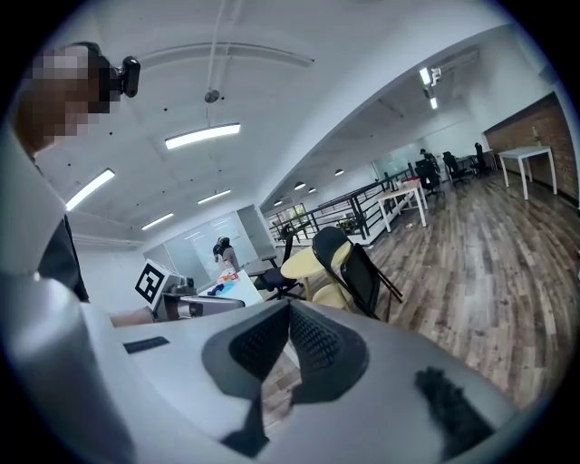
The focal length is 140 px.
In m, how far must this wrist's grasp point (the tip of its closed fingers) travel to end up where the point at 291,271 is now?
0.91

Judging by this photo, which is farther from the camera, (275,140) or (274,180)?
(274,180)

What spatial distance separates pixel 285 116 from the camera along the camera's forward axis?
2.47 metres

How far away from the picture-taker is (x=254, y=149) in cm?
369.8

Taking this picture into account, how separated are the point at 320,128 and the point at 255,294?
2.69 metres

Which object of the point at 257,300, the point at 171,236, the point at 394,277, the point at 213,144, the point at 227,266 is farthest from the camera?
the point at 171,236

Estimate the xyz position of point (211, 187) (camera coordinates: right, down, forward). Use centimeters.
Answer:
(-314.9, -191.2, 478.0)

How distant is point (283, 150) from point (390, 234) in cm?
314.8

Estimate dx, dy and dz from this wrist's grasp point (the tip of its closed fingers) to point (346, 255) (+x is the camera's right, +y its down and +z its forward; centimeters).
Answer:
(37.1, 7.6, 76.3)

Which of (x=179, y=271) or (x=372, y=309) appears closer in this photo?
(x=372, y=309)

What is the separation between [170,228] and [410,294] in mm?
6605

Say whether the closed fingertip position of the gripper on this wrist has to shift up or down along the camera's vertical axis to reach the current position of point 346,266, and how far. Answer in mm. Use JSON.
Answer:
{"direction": "down", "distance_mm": 132}

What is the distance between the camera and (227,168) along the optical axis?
13.863ft

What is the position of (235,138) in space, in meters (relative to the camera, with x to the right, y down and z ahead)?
(-1.446, -2.496, 2.927)

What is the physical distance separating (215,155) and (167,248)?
386.4cm

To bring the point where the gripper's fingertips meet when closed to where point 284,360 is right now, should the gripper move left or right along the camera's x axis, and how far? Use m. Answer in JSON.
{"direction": "left", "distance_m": 0.060}

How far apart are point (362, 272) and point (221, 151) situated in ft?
14.10

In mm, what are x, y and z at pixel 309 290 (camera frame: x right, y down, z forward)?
(159, 494, 1183)

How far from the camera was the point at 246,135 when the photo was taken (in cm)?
298.9

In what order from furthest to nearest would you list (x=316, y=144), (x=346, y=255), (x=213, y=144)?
(x=213, y=144) → (x=316, y=144) → (x=346, y=255)

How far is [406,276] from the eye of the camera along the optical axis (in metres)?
1.21

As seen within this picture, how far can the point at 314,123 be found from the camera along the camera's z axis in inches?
83.08

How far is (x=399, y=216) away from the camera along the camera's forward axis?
9.613 feet

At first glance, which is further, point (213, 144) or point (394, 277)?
point (213, 144)

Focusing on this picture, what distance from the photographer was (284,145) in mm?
3059

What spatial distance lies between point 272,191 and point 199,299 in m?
4.70

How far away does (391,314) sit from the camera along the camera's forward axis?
934 mm
